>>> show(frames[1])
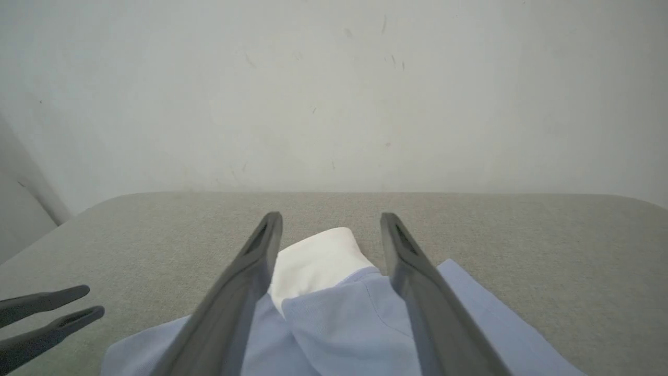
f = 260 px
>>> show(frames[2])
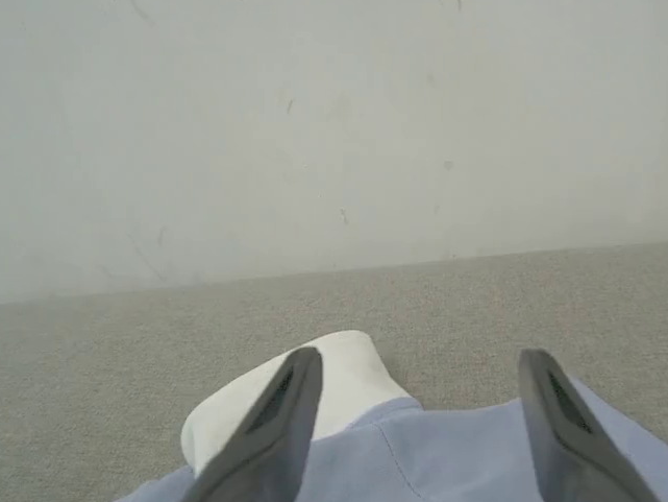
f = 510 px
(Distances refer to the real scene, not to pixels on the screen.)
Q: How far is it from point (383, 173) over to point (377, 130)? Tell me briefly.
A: Estimated: 4.7 cm.
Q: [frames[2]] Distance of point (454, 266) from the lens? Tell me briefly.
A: Its depth is about 42.9 cm.
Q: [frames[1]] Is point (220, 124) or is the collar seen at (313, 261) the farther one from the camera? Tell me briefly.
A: It would be point (220, 124).
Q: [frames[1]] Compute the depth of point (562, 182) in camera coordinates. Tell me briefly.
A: Roughly 52.0 cm from the viewpoint.
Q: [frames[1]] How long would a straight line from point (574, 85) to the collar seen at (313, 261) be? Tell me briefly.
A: That's roughly 53.7 cm.
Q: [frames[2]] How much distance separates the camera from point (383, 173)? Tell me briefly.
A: Looks like 56.3 cm.
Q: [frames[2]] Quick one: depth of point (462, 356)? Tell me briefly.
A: Its depth is about 30.9 cm.
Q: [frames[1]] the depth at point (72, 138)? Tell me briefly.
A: About 69.2 cm from the camera.
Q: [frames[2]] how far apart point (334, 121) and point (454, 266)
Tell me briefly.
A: approx 20.9 cm
